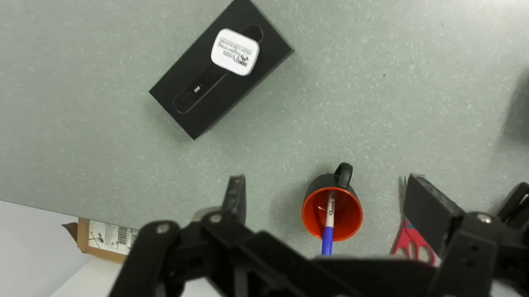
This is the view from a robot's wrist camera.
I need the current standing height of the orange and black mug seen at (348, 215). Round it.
The orange and black mug seen at (348, 215) stands 9 centimeters high.
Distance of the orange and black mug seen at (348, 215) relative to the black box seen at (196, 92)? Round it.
The direct distance between the black box seen at (196, 92) and the orange and black mug seen at (348, 215) works out to 31 centimeters.
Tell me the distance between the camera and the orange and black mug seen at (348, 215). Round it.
The orange and black mug seen at (348, 215) lies at roughly 49 centimeters from the camera.
